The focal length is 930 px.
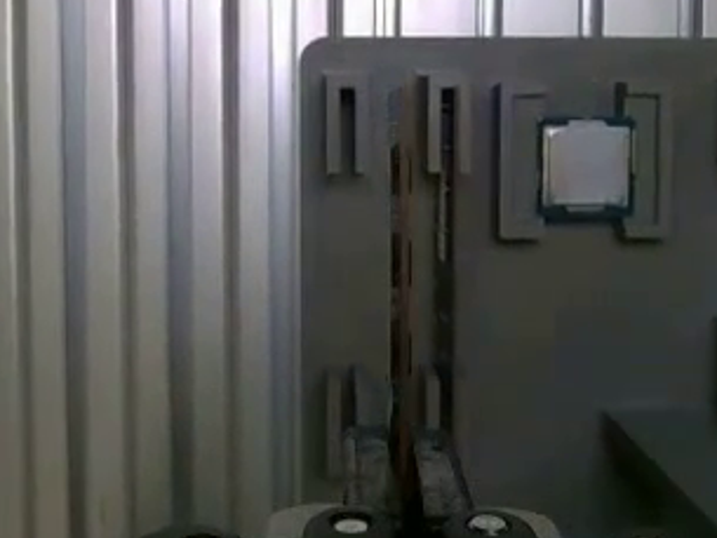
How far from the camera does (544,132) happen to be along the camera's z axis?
337mm

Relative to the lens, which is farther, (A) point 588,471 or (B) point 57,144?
(A) point 588,471

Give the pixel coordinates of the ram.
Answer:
(403, 299)

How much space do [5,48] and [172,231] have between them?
0.306ft

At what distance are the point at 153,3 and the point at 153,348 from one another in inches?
5.20

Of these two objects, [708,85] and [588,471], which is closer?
[708,85]

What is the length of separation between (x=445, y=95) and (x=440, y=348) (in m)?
0.095

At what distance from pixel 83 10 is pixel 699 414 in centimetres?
28.2

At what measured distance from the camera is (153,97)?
0.345 metres

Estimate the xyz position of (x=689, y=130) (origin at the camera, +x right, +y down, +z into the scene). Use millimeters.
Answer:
(126, -53, 352)

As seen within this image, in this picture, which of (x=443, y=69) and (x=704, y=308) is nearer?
(x=443, y=69)

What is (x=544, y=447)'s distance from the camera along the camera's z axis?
1.216ft

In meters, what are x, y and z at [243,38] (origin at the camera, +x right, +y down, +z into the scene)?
(-0.044, -0.087, 0.343)

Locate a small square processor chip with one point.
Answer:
[586, 167]

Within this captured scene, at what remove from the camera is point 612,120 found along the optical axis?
0.339 metres

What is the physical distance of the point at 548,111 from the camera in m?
0.344

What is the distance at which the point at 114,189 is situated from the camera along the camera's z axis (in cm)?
35.0

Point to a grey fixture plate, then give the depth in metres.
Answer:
[516, 370], 0.365 metres

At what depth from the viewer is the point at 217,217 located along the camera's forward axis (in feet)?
1.163

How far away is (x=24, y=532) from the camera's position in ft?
1.216
